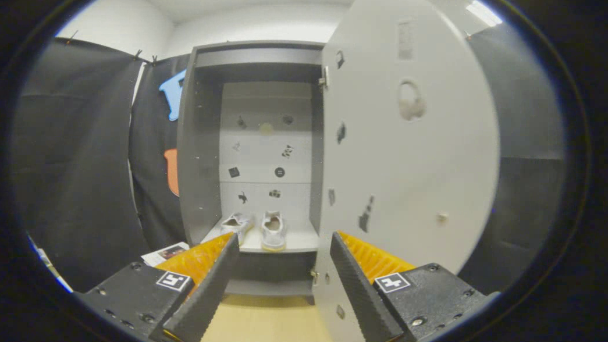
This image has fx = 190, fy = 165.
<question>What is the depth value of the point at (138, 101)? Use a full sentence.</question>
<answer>Measured from the camera, the point at (138, 101) is 0.721 m away.</answer>
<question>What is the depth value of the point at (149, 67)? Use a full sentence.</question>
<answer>Measured from the camera, the point at (149, 67) is 0.713 m away.</answer>
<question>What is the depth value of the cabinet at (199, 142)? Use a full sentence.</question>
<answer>Measured from the camera, the cabinet at (199, 142) is 0.442 m away.</answer>
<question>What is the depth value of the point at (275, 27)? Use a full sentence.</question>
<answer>Measured from the camera, the point at (275, 27) is 0.919 m away.</answer>
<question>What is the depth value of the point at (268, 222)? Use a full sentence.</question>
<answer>Measured from the camera, the point at (268, 222) is 0.551 m away.</answer>
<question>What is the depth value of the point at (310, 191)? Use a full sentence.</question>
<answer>Measured from the camera, the point at (310, 191) is 0.635 m away.</answer>
